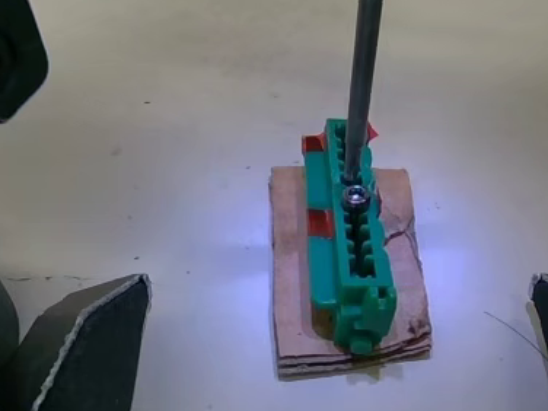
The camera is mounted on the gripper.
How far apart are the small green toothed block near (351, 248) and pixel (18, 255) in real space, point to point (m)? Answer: 0.067 m
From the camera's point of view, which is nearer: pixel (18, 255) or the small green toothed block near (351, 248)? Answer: the small green toothed block near (351, 248)
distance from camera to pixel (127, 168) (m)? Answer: 0.134 m
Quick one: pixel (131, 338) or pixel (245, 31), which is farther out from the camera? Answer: pixel (245, 31)
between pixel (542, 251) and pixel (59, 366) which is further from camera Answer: pixel (542, 251)
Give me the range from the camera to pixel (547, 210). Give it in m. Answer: 0.120 m
